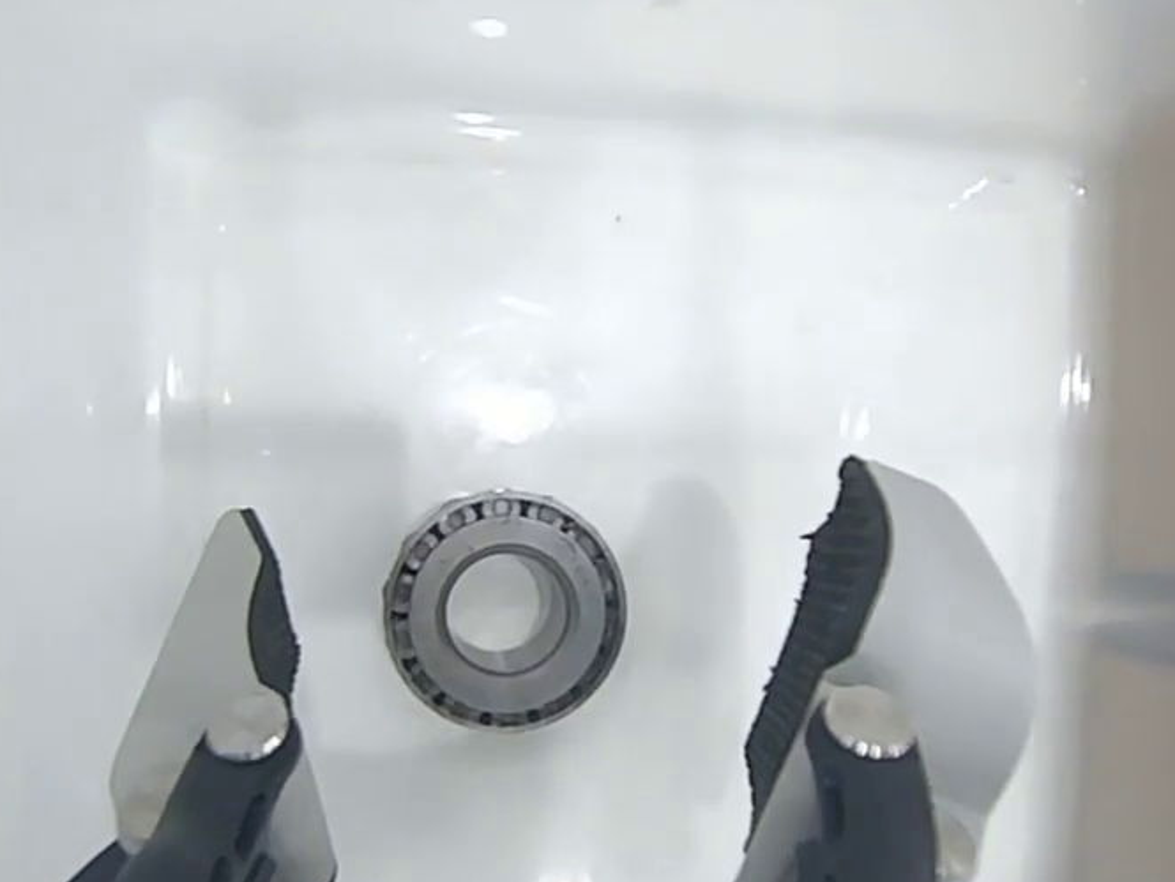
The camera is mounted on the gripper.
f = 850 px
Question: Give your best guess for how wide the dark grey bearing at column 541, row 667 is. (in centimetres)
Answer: Approx. 3.8 centimetres

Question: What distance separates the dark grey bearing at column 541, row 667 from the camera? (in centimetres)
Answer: Approx. 13.6 centimetres

